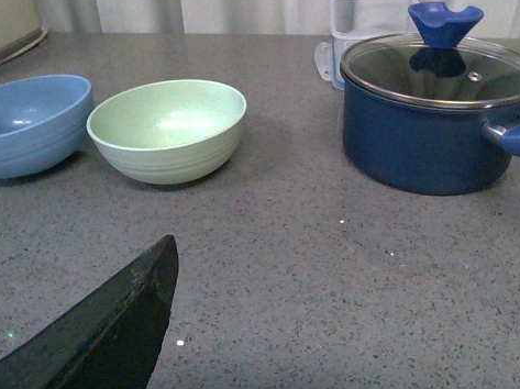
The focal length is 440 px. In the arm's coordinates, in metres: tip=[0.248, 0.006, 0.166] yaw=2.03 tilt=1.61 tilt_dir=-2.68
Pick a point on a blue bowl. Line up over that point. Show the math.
Blue bowl: pixel (19, 135)
Spot straight below the gripper: below the picture
Error right in the picture ~ -0.233 m
Error up in the picture ~ 0.218 m
Picture right, in the arm's axes = (cos(yaw), sin(yaw)) = (cos(2.03), sin(2.03)) = (-0.443, 0.896)
Picture up, in the arm's axes = (-sin(yaw), cos(yaw)) = (-0.896, -0.443)
Move = error right * picture right + error up * picture up = -0.233 * (-0.443, 0.896) + 0.218 * (-0.896, -0.443) = (-0.092, -0.305) m
Target = tip + move = (0.248, 0.006) + (-0.092, -0.305) = (0.156, -0.299) m
Length of the move = sqrt((-0.092)**2 + (-0.305)**2) = 0.319 m
Lined up to begin with (within 0.02 m)? 0.319 >= 0.02, so no
